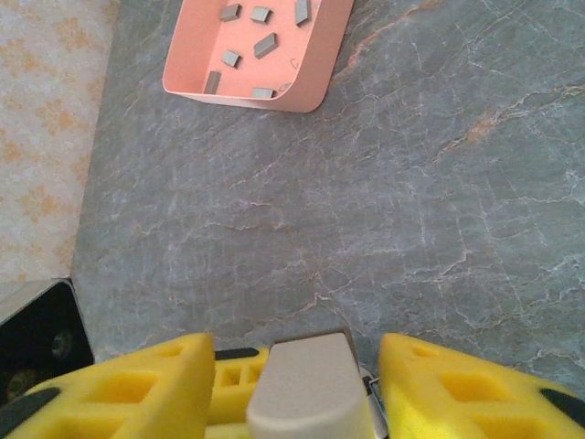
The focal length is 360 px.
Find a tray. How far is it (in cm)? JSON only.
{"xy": [311, 73], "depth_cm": 25.5}
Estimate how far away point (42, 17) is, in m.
0.548
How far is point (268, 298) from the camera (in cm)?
28.8
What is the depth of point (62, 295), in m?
0.124
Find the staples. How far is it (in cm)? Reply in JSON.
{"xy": [265, 44], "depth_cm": 32.1}
